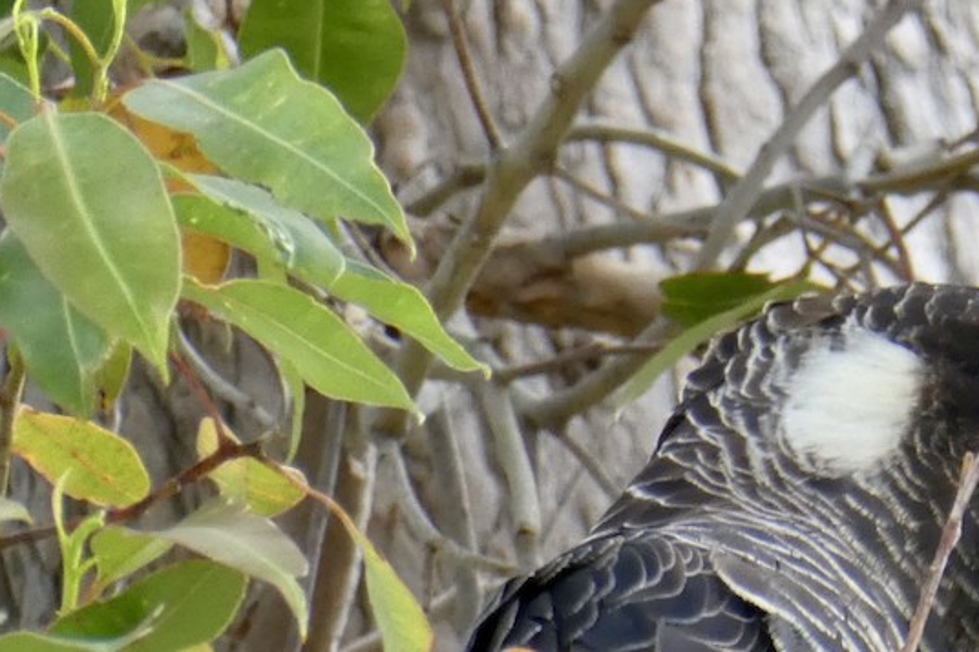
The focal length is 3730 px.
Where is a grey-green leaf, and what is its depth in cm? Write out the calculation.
Position in the image: (97, 223)
Edges: (37, 115), (167, 353)
Span in pixels = √((167 - 37)² + (353 - 115)²) = 271 px
Physical span ≈ 5.7 cm
Depth = focal length · physical span / span in pixels = 3730 · 5.7 / 271 = 78.5 cm
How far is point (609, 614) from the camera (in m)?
1.23
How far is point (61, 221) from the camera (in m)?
0.79
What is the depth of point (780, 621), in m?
1.24
